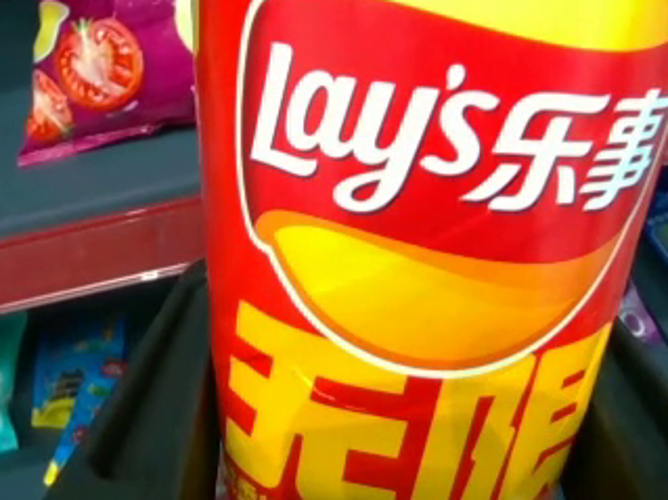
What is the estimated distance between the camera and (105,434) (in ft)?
0.31

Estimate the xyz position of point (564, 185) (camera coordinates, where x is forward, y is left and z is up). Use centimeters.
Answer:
(8.0, -2.7, 0.7)

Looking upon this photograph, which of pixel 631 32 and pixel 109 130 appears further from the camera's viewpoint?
pixel 109 130

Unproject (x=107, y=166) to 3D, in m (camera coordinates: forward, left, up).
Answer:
(0.380, 0.125, 0.046)

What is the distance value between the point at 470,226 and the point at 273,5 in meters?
0.03

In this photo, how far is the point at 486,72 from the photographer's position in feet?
0.24

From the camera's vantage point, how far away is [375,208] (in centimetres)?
8.1

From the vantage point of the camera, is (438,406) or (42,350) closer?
(438,406)

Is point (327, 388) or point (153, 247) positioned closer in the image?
point (327, 388)

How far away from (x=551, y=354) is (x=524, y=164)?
2.8 cm

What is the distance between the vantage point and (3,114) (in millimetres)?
438

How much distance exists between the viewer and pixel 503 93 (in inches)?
2.94

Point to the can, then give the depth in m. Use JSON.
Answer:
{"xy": [444, 229], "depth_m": 0.081}

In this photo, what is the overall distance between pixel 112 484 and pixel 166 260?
11.35 inches

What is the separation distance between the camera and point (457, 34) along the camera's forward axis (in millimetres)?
73

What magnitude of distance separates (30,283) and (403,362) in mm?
324

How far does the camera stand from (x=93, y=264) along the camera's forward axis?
0.36 meters

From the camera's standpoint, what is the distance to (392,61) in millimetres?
75
